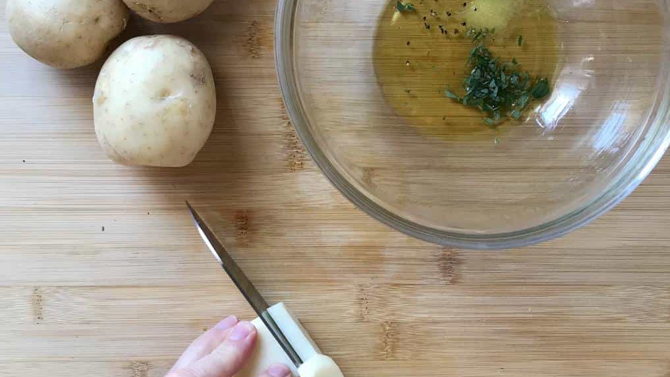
[request] what depth is the yellow potato seen at (153, 102) at
I need it in meters.
[reply] Roughly 0.633m.
[request] What's the depth to the knife in meters?
[reply] Roughly 0.658m.
[request] How far does the surface at (421, 162) lie from the point of view of this shot in meters?
[reply] Roughly 0.677m.
[request] Estimate depth: the surface at (157, 0). I need it in meters.
[reply] Roughly 0.637m.
[request] Find the real distance, not the image one, between the yellow potato seen at (153, 102) and the knife seen at (261, 309). I need it in meters.
[reply] Roughly 0.134m.
[request] Based on this photo, what's the distance between the surface at (103, 4) and the surface at (421, 162) in meters?
[reply] Roughly 0.204m.
